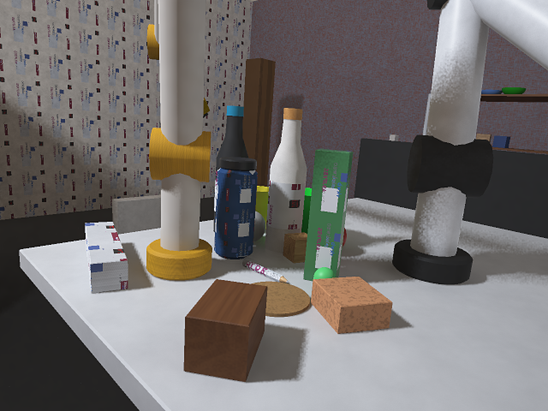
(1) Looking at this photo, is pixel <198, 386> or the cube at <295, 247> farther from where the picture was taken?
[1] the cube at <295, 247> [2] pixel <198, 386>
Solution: 1
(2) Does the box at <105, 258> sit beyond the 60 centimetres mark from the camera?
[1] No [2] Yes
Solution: 1
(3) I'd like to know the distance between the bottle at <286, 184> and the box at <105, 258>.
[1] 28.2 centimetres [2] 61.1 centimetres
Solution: 1
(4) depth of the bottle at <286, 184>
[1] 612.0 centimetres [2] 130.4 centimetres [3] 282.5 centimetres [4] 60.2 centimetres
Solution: 4
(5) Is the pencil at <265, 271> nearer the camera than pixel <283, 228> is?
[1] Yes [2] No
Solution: 1
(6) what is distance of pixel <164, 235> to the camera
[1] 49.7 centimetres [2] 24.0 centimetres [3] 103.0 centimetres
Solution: 1
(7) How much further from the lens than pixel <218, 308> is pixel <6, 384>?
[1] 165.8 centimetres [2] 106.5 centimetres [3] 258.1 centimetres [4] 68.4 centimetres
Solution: 2
